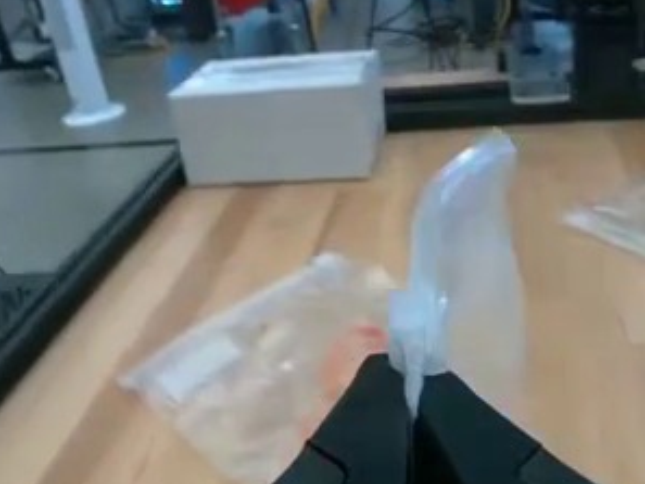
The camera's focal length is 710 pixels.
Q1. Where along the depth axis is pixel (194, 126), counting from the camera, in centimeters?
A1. It's roughly 57.3 cm from the lens.

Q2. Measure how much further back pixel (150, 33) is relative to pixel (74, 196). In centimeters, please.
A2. Something like 145.6 cm.

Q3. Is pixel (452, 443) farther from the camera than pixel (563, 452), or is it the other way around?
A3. That's pixel (563, 452).

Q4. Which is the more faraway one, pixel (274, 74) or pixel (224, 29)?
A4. Pixel (224, 29) sits farther back.

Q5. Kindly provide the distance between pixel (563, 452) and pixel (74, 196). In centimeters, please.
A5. About 251.8 cm, straight-line.

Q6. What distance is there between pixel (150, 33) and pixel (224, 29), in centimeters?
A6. Close to 46.7 cm.

